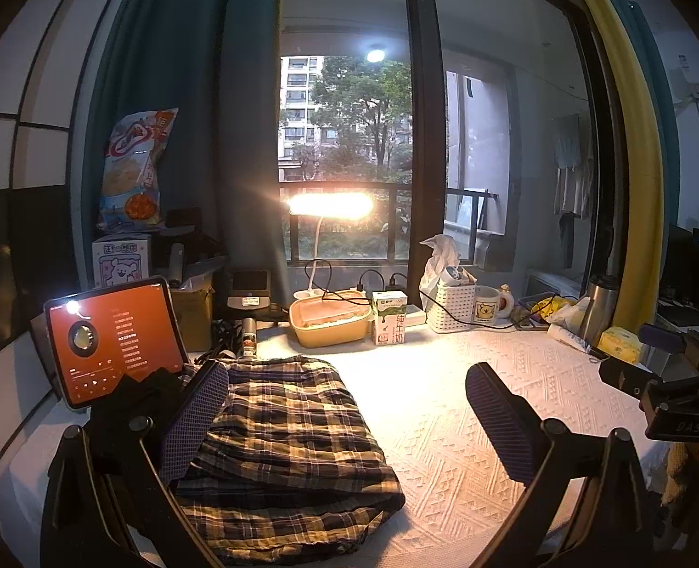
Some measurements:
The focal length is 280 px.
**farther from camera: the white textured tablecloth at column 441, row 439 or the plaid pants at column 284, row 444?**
The white textured tablecloth, it's more distant.

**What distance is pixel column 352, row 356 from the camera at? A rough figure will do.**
It's about 0.54 m away.

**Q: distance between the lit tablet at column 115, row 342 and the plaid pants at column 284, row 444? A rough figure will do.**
That's roughly 0.32 m.

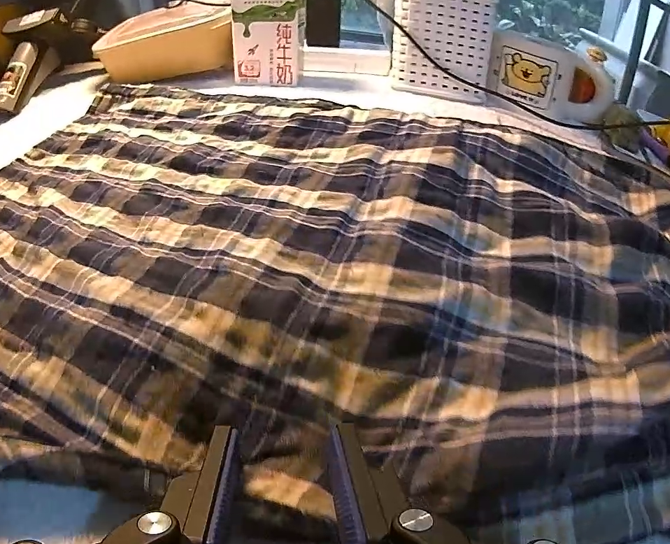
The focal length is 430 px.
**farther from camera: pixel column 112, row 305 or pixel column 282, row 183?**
Pixel column 282, row 183, it's more distant.

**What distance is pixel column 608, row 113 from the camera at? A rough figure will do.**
It's about 0.36 m away.

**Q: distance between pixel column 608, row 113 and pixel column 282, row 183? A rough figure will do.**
That's roughly 0.37 m.

